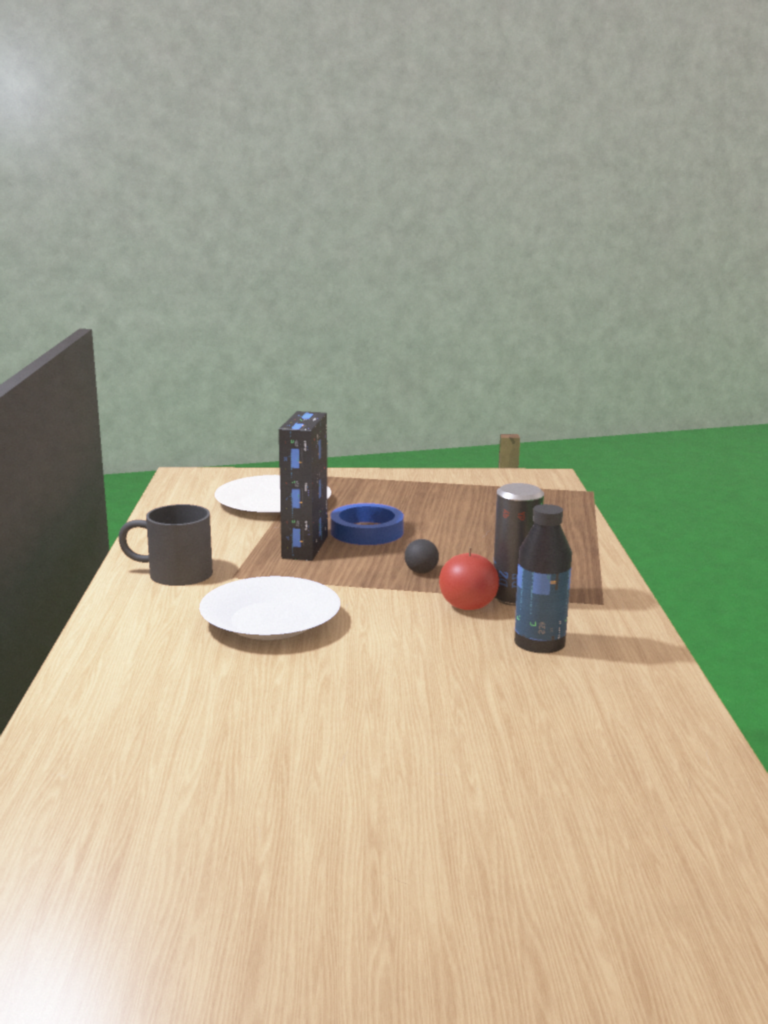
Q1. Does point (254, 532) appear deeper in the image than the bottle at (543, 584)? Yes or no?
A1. yes

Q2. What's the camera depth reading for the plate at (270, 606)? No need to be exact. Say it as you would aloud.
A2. four feet

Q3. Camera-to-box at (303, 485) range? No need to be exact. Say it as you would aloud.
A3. four feet

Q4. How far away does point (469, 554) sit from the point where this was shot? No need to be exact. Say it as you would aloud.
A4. four feet

